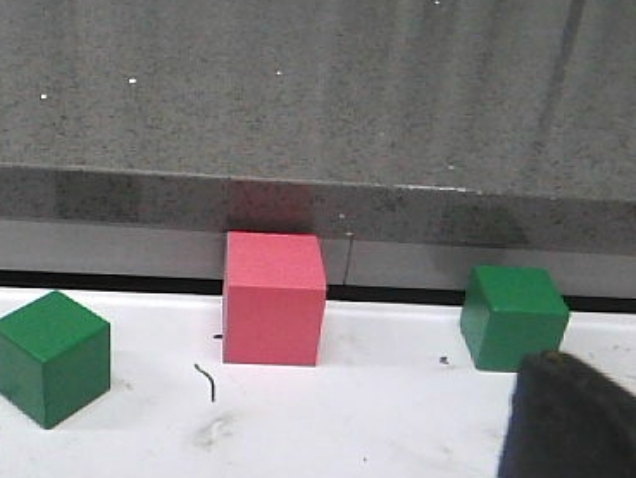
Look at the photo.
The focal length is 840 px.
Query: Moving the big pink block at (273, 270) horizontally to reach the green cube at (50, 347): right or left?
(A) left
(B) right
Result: A
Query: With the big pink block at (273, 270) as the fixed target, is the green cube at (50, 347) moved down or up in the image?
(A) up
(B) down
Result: A
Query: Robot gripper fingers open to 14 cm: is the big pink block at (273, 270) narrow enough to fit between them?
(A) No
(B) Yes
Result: B
